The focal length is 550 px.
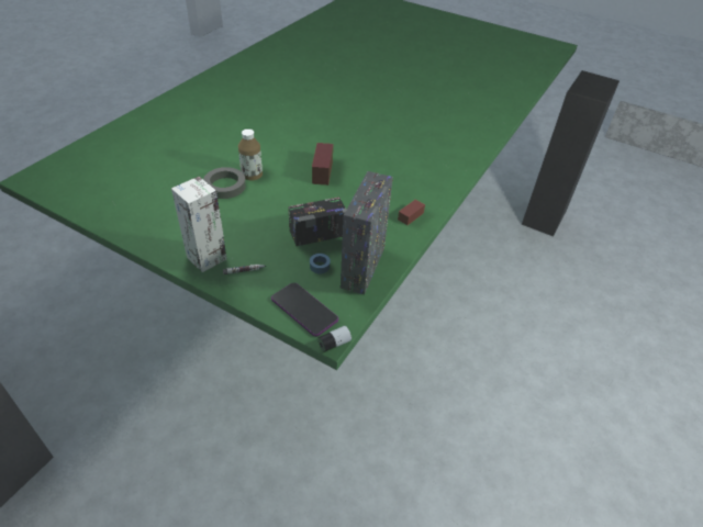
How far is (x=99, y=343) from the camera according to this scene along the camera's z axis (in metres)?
2.090

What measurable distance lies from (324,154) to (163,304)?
3.560ft

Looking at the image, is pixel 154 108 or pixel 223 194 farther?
pixel 154 108

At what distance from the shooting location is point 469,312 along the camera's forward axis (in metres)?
2.283

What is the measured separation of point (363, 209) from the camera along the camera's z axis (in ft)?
3.691

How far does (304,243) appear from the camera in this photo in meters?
1.354

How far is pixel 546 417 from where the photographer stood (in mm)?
1951

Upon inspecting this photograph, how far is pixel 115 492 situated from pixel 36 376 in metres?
0.572

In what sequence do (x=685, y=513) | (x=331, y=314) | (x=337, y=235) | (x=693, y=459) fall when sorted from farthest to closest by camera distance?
(x=693, y=459)
(x=685, y=513)
(x=337, y=235)
(x=331, y=314)

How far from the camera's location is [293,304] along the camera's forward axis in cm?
120.9

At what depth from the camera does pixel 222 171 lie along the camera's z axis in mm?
1520

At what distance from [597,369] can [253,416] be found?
1.292 metres

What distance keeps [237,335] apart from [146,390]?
380 mm

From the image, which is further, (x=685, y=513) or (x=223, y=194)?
(x=685, y=513)

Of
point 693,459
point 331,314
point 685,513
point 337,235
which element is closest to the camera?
point 331,314

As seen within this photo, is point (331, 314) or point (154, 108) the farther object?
point (154, 108)

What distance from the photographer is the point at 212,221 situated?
1.209 m

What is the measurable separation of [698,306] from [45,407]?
2581 millimetres

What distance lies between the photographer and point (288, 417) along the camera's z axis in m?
1.905

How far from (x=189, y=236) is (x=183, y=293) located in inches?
44.32

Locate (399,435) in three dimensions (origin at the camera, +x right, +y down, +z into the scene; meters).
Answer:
(0.162, 0.581, 1.877)

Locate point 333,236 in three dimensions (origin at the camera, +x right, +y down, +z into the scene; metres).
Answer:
(-0.045, -0.067, 1.373)

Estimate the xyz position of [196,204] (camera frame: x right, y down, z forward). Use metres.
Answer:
(-0.322, -0.122, 1.151)
